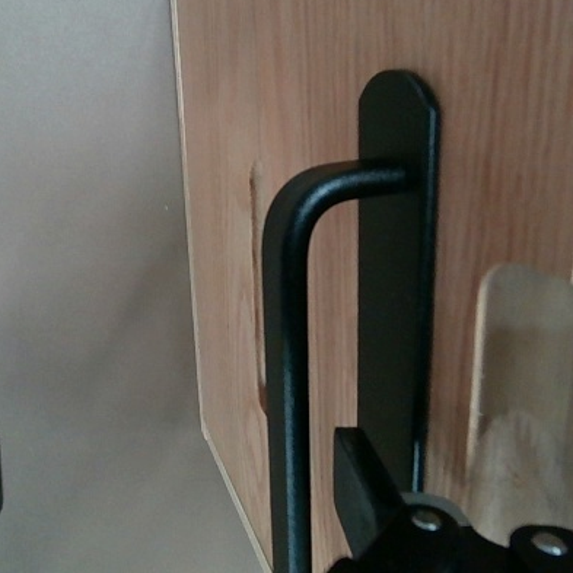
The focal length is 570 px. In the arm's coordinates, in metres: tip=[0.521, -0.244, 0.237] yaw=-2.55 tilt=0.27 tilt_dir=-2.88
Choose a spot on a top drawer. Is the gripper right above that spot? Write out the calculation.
Top drawer: at (376, 92)
Spot straight below the gripper: (99, 229)
Error right in the picture ≈ 0.051 m
Error up in the picture ≈ 0.090 m
Picture right, in the arm's axes = (cos(yaw), sin(yaw)) = (cos(-2.55), sin(-2.55)) = (-0.830, -0.558)
Picture up, in the arm's axes = (-sin(yaw), cos(yaw)) = (0.558, -0.830)
Move = error right × picture right + error up × picture up = 0.051 × (-0.830, -0.558) + 0.090 × (0.558, -0.830) = (0.008, -0.103) m
Goal = tip + move = (0.521, -0.244) + (0.008, -0.103) = (0.529, -0.347) m
Distance to move = √(0.008² + (-0.103)²) = 0.103 m
Lined up (within 0.02 m)? 0.103 ≥ 0.02, so no
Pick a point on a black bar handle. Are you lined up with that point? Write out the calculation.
Black bar handle: at (286, 356)
Spot straight below the gripper: (99, 229)
Error right in the picture ≈ 0.023 m
Error up in the picture ≈ 0.031 m (as if seen from straight overhead; perspective puts the point's pixel below the landing spot)
Picture right, in the arm's axes = (cos(yaw), sin(yaw)) = (cos(-2.55), sin(-2.55)) = (-0.830, -0.558)
Picture up, in the arm's axes = (-sin(yaw), cos(yaw)) = (0.558, -0.830)
Move = error right × picture right + error up × picture up = 0.023 × (-0.830, -0.558) + 0.031 × (0.558, -0.830) = (-0.002, -0.039) m
Goal = tip + move = (0.521, -0.244) + (-0.002, -0.039) = (0.519, -0.283) m
Distance to move = √((-0.002)² + (-0.039)²) = 0.039 m
Lined up (within 0.02 m)? 0.039 ≥ 0.02, so no
